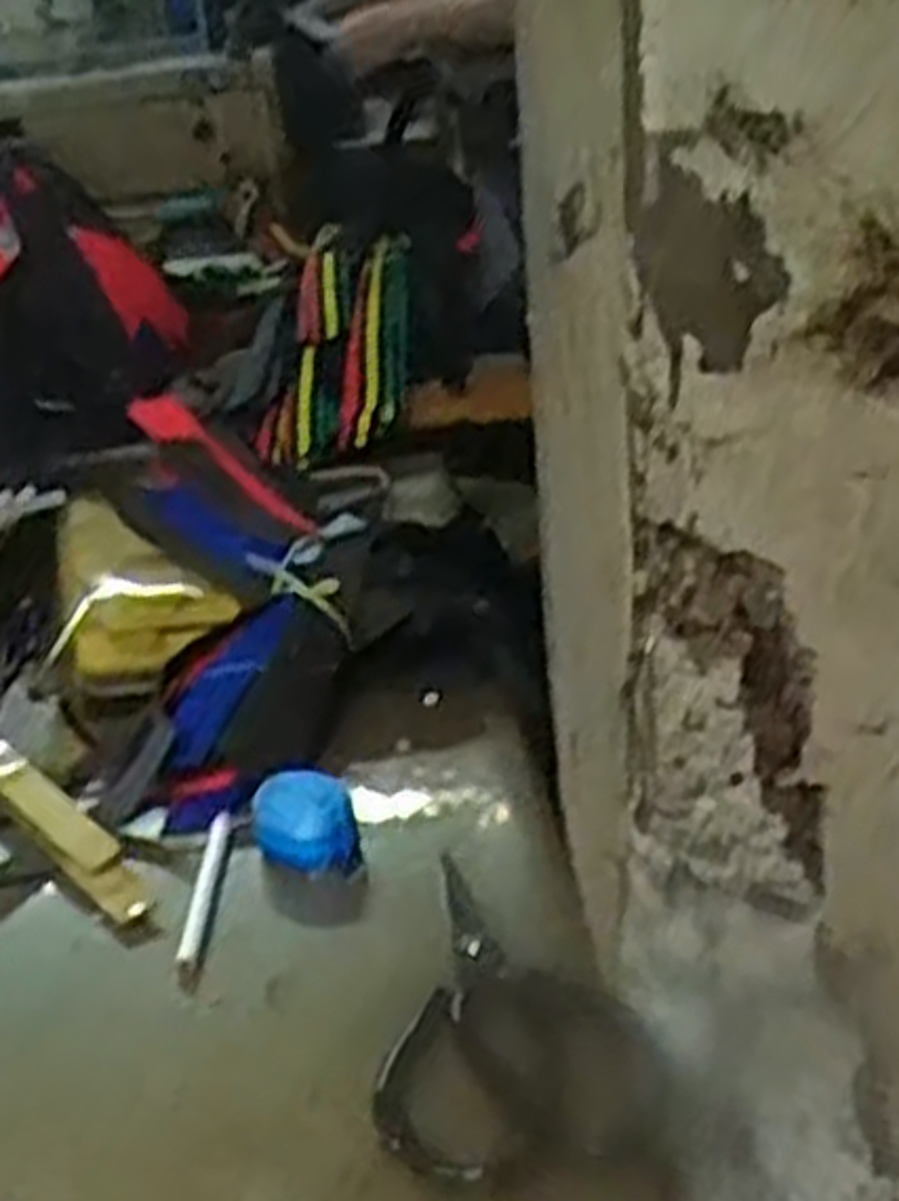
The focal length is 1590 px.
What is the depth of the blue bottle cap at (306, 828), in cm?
71.0
